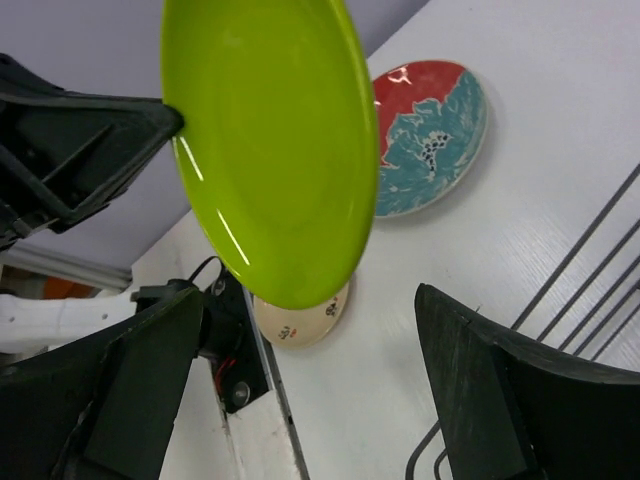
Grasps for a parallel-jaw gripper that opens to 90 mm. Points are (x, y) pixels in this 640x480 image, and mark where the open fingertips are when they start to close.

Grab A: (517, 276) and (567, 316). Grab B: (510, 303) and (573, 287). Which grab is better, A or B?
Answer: A

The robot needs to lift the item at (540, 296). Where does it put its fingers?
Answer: [[536, 272], [567, 290]]

